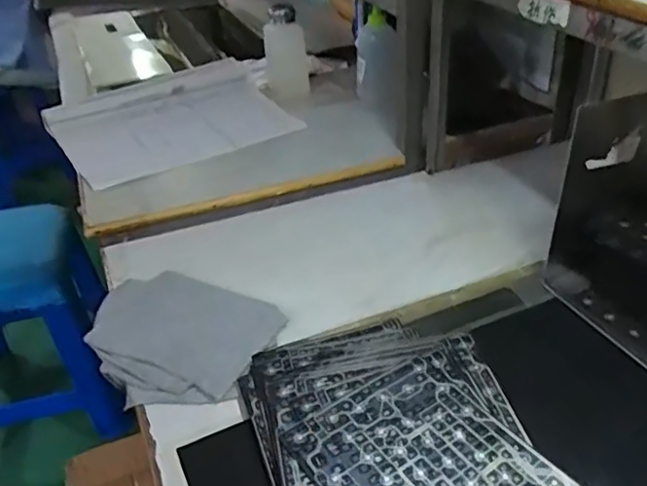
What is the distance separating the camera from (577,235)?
52.2 cm

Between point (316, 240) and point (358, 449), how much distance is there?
0.847ft

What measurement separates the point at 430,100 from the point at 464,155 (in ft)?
0.50

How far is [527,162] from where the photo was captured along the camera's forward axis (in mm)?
752

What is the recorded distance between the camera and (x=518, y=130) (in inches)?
33.54

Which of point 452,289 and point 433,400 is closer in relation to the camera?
point 433,400

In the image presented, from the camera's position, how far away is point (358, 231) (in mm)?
613

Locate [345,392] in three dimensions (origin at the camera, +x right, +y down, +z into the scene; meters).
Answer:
(0.016, 0.105, 0.419)

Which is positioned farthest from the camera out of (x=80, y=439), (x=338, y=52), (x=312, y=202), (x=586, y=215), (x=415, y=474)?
(x=80, y=439)

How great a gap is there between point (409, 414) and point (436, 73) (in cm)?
40.3

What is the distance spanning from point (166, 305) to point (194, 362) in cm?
8.1

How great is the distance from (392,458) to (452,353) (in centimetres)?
10.7

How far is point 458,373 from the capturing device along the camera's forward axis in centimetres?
43.2

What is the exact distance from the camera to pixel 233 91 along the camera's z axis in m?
0.94

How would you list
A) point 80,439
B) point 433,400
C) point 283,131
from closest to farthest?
point 433,400 → point 283,131 → point 80,439

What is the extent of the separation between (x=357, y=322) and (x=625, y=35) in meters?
0.30

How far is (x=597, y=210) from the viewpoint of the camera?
0.51m

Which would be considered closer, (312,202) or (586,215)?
(586,215)

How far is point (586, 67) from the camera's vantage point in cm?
77.1

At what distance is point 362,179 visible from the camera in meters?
0.72

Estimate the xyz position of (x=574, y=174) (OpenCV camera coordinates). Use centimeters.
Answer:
(21.3, -5.8, 49.7)

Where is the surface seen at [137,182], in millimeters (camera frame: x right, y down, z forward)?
(-215, -70, 711)

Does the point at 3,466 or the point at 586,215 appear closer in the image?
the point at 586,215
